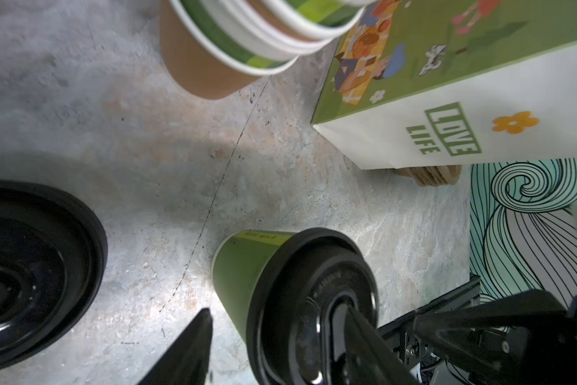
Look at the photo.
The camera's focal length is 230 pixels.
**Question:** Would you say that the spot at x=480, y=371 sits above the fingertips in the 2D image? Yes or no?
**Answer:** no

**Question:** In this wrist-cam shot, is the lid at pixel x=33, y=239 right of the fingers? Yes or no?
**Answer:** no

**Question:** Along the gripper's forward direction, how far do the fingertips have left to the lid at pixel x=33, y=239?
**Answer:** around 2.7 cm

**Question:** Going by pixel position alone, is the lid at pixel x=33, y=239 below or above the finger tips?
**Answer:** above

